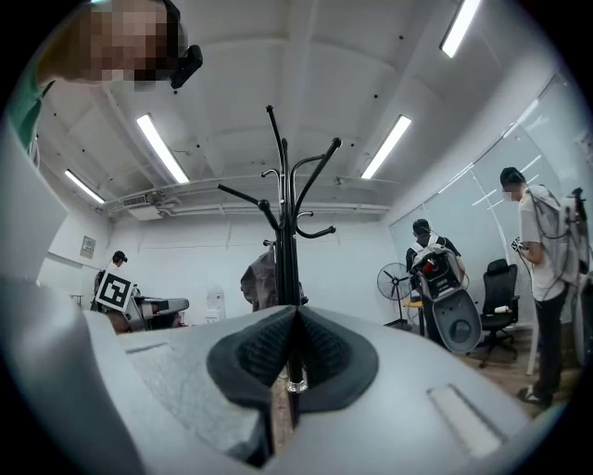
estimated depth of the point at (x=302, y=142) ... 8 feet.
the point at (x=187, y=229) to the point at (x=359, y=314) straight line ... 15 feet.
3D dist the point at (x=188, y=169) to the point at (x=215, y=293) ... 9 feet.
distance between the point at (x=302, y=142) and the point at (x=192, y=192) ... 9 feet.
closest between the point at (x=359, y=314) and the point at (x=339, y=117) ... The point at (x=339, y=117).
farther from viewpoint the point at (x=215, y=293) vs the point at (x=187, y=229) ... The point at (x=187, y=229).
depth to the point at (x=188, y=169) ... 8 feet.
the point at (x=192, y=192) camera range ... 9 feet.
